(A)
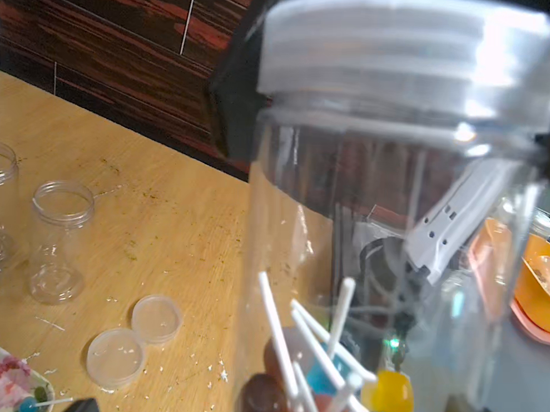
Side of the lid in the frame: left.
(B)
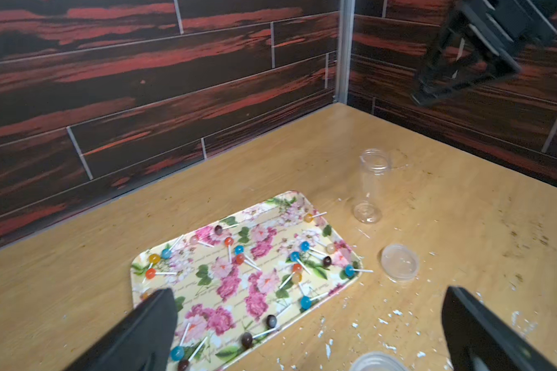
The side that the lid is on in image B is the right.
